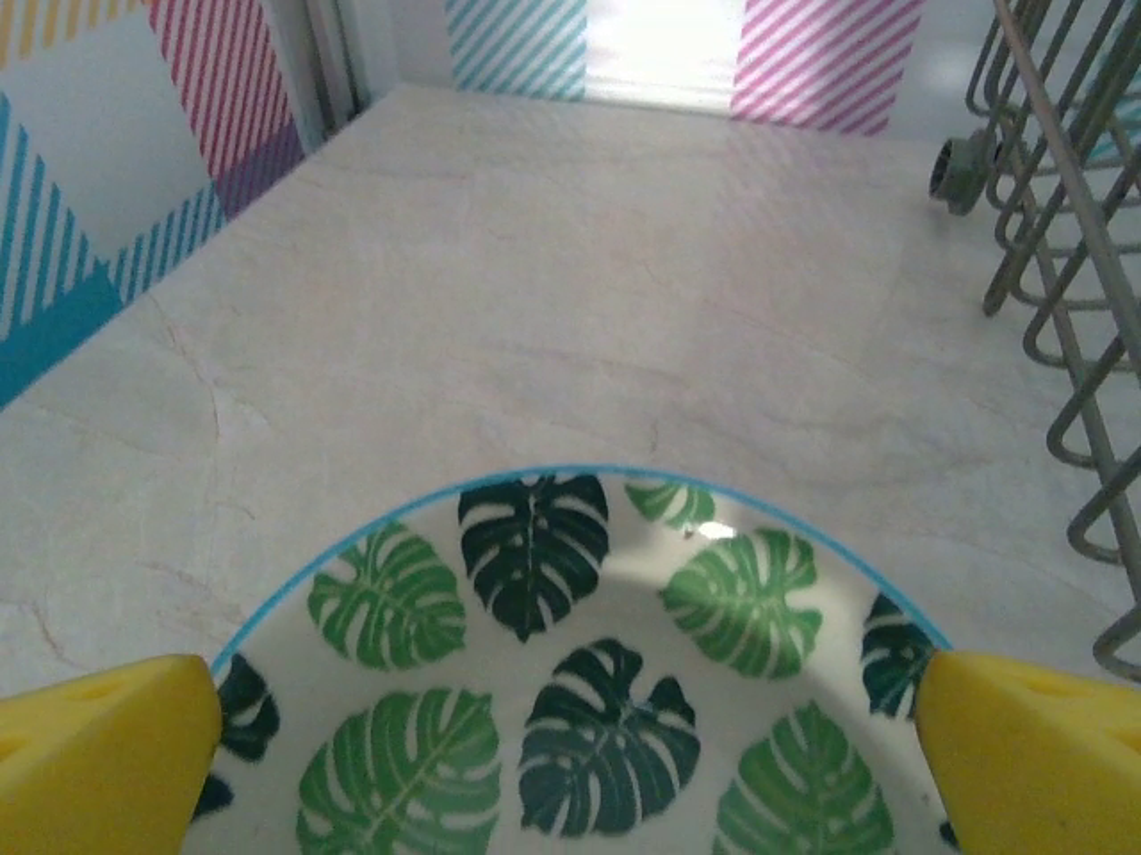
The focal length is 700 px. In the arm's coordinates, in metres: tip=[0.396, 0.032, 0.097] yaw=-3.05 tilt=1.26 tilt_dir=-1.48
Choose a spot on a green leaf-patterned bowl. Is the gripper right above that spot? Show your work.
Green leaf-patterned bowl: at (573, 658)
Spot straight below the gripper: (560, 825)
Gap right in the picture ≈ 0.002 m
Gap up in the picture ≈ 0.029 m
Picture right, in the arm's axes = (cos(yaw), sin(yaw)) = (cos(-3.05), sin(-3.05)) = (-0.996, -0.091)
Picture up, in the arm's axes = (-sin(yaw), cos(yaw)) = (0.091, -0.996)
Move = gap right · picture right + gap up · picture up = 0.002 · (-0.996, -0.091) + 0.029 · (0.091, -0.996) = (0.001, -0.029) m
New position = tip + move = (0.396, 0.032) + (0.001, -0.029) = (0.397, 0.003) m
Length of the move = √(0.001² + (-0.029)²) = 0.029 m
Lined up (within 0.02 m)? 0.029 ≥ 0.02, so no
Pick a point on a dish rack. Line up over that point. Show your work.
Dish rack: at (1059, 141)
Spot straight below the gripper: (560, 825)
Gap right in the picture ≈ 0.134 m
Gap up in the picture ≈ 0.146 m
Picture right, in the arm's axes = (cos(yaw), sin(yaw)) = (cos(-3.05), sin(-3.05)) = (-0.996, -0.091)
Picture up, in the arm's axes = (-sin(yaw), cos(yaw)) = (0.091, -0.996)
Move = gap right · picture right + gap up · picture up = 0.134 · (-0.996, -0.091) + 0.146 · (0.091, -0.996) = (-0.120, -0.158) m
New position = tip + move = (0.396, 0.032) + (-0.120, -0.158) = (0.276, -0.126) m
Length of the move = √((-0.120)² + (-0.158)²) = 0.198 m
Lined up before the move (within 0.02 m)? 0.198 ≥ 0.02, so no
